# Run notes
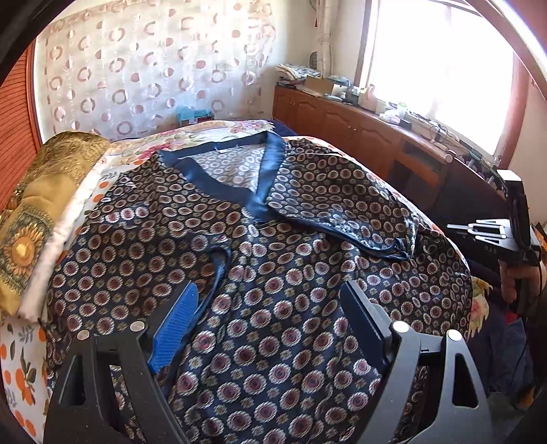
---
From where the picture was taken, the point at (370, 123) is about 116 centimetres away.
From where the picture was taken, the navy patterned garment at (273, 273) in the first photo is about 18 centimetres away.
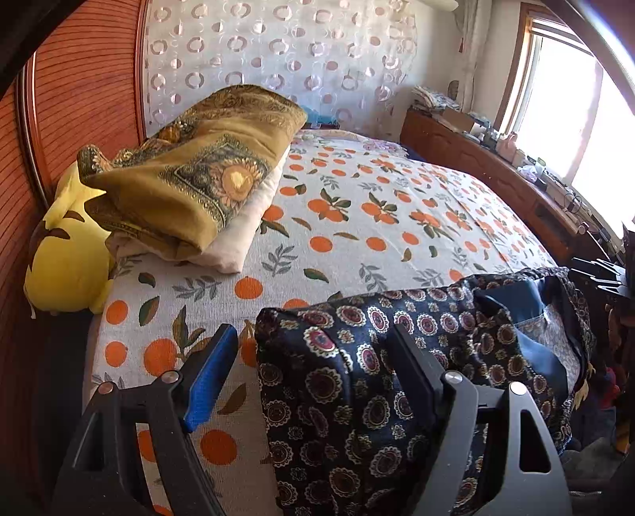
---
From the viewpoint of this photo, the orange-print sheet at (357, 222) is 24 centimetres away.
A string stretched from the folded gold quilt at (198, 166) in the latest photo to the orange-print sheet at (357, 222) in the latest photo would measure 16 centimetres.
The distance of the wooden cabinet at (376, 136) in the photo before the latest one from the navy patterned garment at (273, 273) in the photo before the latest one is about 137 centimetres.
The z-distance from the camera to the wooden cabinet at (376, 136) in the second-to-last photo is 116 centimetres.
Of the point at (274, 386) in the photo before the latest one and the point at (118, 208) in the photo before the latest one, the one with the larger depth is the point at (118, 208) in the photo before the latest one.
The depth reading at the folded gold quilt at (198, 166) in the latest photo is 15 centimetres.
